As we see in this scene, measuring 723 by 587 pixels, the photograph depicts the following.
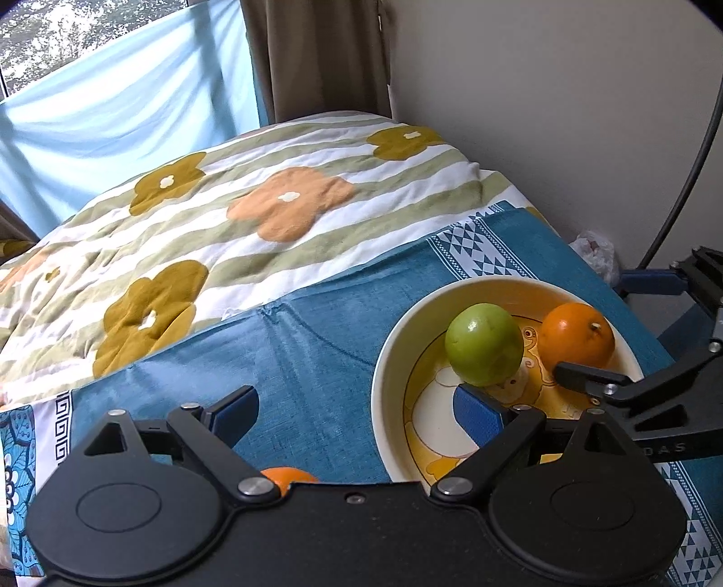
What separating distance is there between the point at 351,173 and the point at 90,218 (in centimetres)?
85.0

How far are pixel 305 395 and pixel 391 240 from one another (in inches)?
17.13

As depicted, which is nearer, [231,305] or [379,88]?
[231,305]

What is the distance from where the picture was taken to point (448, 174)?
2.311ft

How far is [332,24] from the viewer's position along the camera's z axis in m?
0.928

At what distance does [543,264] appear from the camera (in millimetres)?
290

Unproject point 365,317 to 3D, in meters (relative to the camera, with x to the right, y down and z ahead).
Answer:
(0.008, 0.004, 0.272)

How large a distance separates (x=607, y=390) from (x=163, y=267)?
72.3cm

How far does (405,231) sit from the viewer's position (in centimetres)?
62.5

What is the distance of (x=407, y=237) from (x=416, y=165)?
27.3 centimetres

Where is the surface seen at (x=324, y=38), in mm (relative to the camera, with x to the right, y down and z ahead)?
(-119, -1041, 963)

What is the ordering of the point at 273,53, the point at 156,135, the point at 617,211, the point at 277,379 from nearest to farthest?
1. the point at 277,379
2. the point at 617,211
3. the point at 273,53
4. the point at 156,135

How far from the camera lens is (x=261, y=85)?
3.508 feet

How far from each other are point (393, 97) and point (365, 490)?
4.760 ft

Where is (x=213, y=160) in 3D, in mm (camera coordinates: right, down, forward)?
(-435, -462, 886)

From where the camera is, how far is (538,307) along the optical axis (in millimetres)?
242

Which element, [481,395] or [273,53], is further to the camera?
[273,53]

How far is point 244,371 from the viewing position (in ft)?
0.809

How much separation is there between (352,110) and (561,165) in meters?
0.886

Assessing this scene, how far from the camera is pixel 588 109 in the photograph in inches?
20.89

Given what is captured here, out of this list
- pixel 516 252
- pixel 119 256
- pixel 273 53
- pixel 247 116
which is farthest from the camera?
pixel 247 116

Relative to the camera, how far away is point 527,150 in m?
0.769

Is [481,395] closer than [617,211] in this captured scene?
Yes
